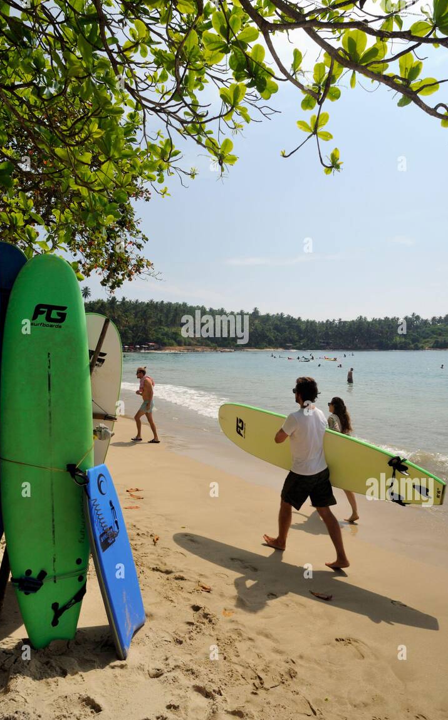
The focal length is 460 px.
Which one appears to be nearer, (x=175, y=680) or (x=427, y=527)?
(x=175, y=680)

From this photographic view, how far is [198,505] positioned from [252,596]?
227 cm

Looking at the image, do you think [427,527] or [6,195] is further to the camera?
[427,527]

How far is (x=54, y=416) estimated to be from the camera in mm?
2708

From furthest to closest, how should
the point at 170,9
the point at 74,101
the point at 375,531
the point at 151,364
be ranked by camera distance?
the point at 151,364
the point at 375,531
the point at 74,101
the point at 170,9

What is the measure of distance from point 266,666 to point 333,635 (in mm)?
660

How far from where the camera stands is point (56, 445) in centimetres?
268

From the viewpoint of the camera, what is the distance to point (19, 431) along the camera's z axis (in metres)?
2.65

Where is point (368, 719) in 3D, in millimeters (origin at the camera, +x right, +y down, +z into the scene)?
(722, 1797, 2311)

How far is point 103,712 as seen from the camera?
6.78 feet

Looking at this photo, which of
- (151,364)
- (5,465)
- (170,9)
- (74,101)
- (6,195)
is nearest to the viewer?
(170,9)

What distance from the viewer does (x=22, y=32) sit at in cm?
239

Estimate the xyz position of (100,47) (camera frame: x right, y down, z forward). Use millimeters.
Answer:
(-620, -1566, 2270)

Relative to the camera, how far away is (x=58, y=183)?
321 cm

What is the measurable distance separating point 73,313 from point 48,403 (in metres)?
0.58

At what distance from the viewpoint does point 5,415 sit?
2.67 metres

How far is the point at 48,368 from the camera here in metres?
2.73

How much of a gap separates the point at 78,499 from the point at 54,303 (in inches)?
47.0

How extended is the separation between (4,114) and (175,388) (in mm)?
23780

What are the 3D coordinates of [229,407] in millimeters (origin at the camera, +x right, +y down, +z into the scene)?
(76, 668, 6414)

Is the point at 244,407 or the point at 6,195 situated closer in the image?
the point at 6,195

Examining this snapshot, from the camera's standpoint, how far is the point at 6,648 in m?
2.45

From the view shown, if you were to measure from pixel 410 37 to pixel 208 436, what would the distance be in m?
10.9
